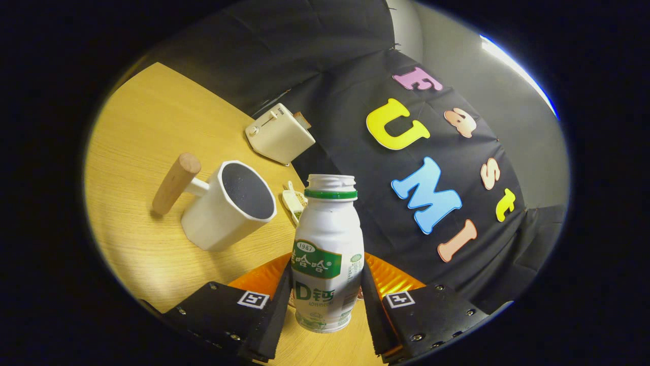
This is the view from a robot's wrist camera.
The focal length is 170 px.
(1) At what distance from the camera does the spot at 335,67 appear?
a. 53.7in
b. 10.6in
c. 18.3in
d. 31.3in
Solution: d
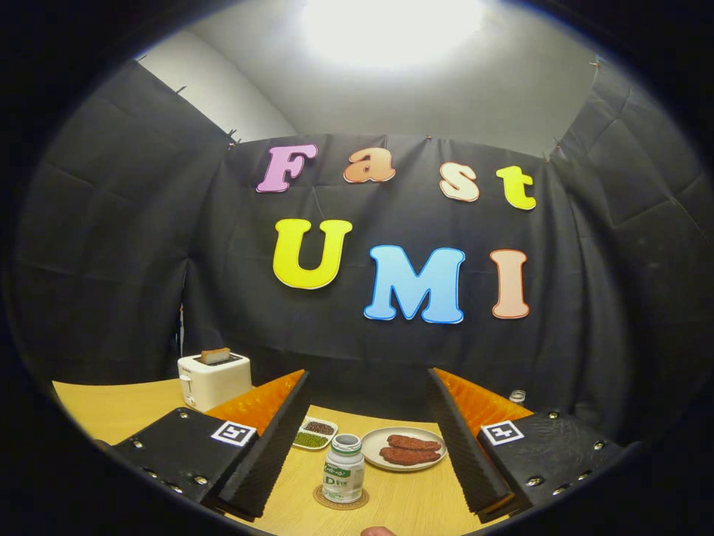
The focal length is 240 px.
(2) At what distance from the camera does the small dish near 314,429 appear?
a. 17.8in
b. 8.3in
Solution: a
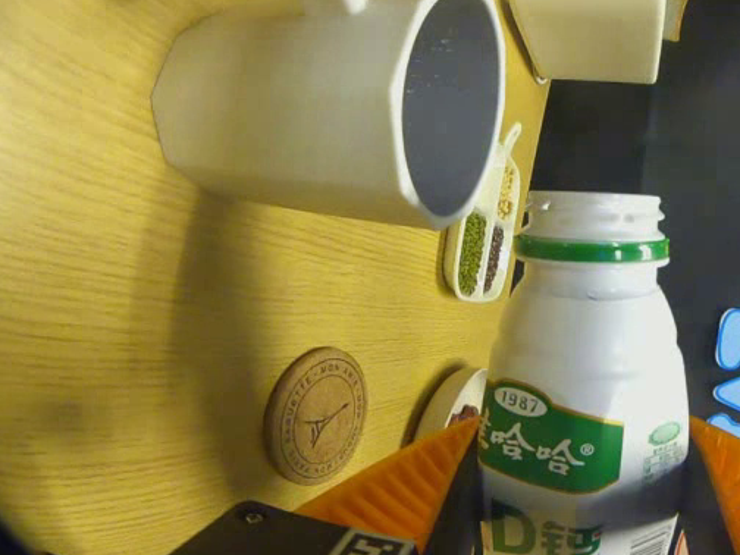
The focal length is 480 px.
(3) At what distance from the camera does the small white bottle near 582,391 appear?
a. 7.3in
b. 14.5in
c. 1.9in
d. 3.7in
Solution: d
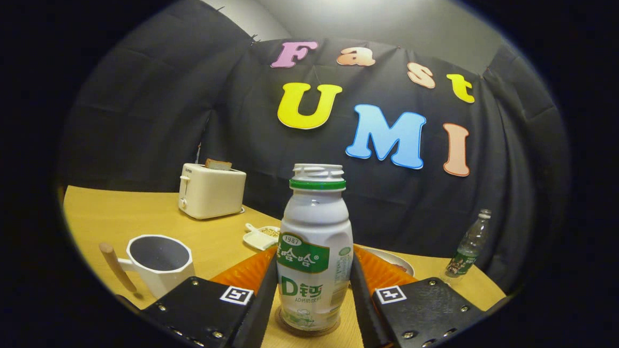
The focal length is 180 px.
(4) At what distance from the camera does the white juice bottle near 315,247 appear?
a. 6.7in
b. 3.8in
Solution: b
